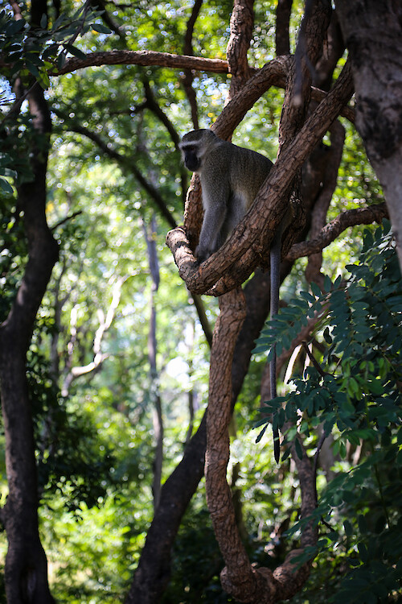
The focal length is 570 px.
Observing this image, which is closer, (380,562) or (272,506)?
(380,562)

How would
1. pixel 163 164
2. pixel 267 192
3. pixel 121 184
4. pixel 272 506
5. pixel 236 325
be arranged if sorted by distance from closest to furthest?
pixel 267 192 < pixel 236 325 < pixel 272 506 < pixel 163 164 < pixel 121 184

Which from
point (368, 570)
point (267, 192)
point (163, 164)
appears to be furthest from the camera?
point (163, 164)

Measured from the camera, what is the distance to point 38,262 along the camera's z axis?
4387 millimetres

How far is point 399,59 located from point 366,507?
142 inches

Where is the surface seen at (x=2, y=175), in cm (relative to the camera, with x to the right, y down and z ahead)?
(-87, -56, 248)

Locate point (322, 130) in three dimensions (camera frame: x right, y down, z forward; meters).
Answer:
(0.50, -0.70, 2.32)

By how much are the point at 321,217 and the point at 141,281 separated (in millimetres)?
7257

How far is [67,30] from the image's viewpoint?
7.97ft

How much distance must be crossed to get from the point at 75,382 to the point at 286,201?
1034 centimetres

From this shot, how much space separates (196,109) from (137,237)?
6113 mm

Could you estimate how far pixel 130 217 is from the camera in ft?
26.9

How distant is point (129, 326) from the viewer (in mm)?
14766

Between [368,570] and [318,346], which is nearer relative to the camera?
[368,570]

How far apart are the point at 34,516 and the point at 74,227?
2.42 metres

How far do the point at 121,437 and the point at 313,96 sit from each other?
6.45 meters

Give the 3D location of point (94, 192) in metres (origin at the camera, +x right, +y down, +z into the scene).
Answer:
(-1.86, -1.92, 9.90)

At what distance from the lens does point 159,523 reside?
411cm

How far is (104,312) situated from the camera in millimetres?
12125

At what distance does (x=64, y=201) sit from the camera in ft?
36.3

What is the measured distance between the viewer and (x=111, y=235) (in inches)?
437

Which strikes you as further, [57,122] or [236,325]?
[57,122]

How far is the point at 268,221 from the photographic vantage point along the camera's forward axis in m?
2.39
